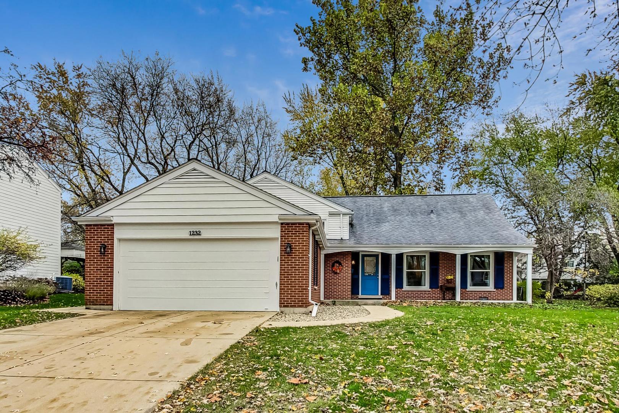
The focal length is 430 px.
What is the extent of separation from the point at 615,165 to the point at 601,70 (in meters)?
24.4

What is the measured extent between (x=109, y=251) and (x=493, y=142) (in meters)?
23.5

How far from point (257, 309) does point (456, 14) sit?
8.63 m

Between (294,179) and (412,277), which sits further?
(294,179)

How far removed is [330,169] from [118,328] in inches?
832

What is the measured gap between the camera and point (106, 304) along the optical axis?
37.0ft

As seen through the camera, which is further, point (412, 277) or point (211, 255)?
point (412, 277)

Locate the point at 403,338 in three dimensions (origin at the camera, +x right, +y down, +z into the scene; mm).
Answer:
(1578, 2214, 7266)

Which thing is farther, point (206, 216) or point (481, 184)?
point (481, 184)

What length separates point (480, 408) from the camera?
13.6 ft

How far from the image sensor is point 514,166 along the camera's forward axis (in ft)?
87.5

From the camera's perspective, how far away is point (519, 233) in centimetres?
1706

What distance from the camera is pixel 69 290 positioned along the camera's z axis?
2109cm

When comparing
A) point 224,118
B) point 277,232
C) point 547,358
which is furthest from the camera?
point 224,118

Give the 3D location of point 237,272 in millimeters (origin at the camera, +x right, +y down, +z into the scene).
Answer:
(-1846, 1709, 11133)

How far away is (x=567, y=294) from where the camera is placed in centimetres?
2248

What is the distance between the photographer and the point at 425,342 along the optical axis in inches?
273

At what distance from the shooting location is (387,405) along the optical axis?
13.7 feet

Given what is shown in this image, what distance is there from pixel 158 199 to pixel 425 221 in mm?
11627

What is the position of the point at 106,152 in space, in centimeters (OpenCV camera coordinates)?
(-1120, -301, 2386)

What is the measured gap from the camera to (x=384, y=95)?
26.6 meters

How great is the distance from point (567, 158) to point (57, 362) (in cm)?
2816

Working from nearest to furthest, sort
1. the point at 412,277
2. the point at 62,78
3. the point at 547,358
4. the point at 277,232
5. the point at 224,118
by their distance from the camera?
the point at 547,358, the point at 277,232, the point at 412,277, the point at 62,78, the point at 224,118
